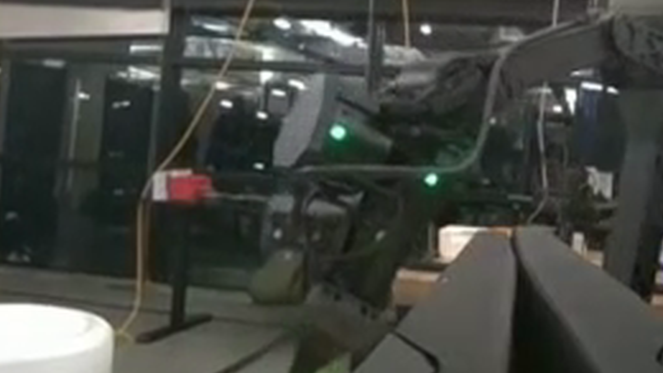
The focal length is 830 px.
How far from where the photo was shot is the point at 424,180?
60.1 cm

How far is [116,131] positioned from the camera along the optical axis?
544.2 cm

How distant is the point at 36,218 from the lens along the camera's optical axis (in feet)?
18.349

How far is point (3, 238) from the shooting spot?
5.652 m

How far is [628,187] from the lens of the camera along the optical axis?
2.421 ft

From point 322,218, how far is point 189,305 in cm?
472.6

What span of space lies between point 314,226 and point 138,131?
16.202 feet

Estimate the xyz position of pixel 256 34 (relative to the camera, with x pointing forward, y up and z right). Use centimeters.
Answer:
(518.7, 94.9, -45.4)

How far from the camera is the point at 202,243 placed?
5083 millimetres

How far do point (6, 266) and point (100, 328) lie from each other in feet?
18.250

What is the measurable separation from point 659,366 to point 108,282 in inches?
218.14

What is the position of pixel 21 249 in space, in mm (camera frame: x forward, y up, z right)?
(5618, -383, -1949)

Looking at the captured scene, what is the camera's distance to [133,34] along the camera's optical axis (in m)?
5.419

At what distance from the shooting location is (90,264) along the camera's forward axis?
5467 millimetres

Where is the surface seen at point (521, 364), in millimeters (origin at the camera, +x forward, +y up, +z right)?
(91, -19, 21)

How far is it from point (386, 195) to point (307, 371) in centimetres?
16.0

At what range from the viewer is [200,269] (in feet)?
16.797
